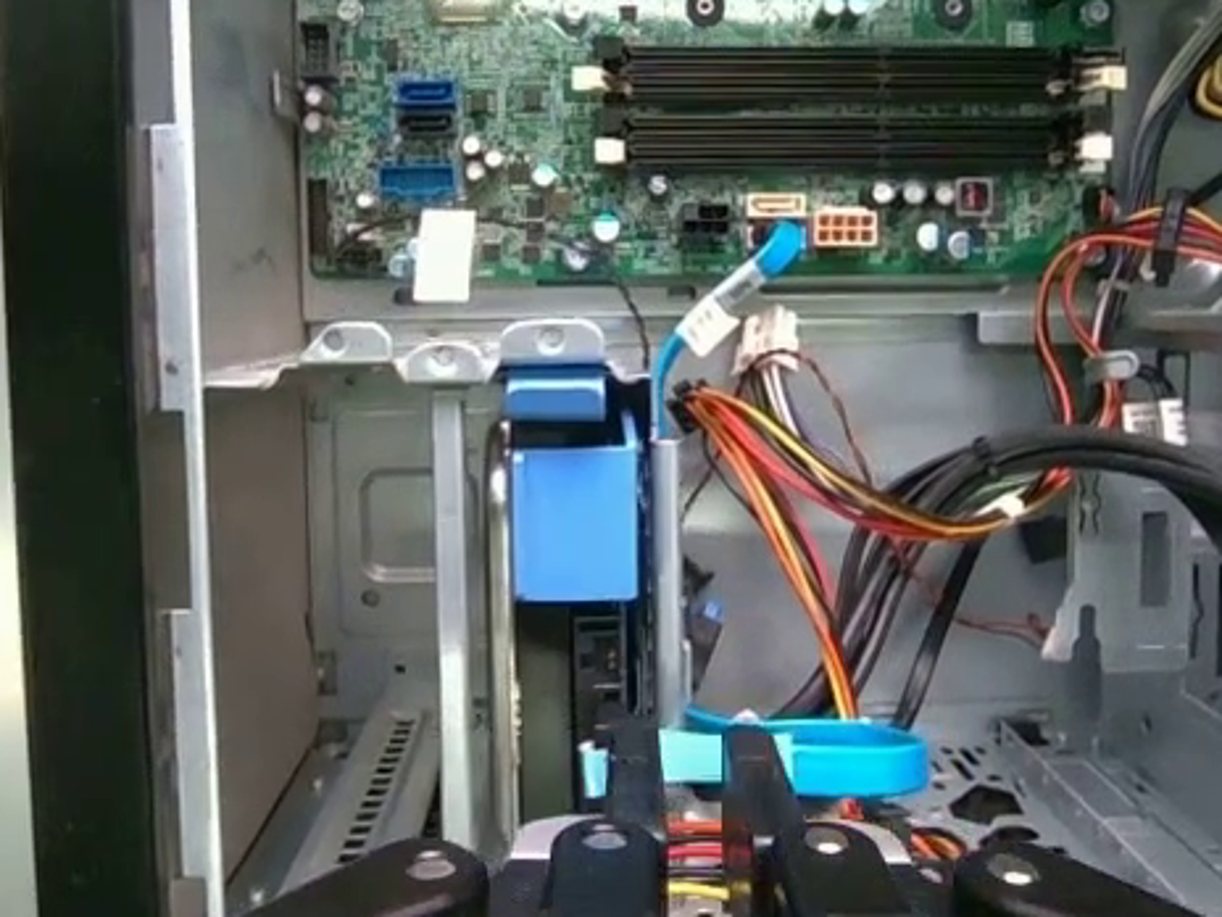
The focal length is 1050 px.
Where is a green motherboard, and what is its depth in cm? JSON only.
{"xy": [630, 11], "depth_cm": 30.9}
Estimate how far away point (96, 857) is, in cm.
16.1
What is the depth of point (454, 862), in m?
0.105
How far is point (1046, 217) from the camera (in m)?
0.317
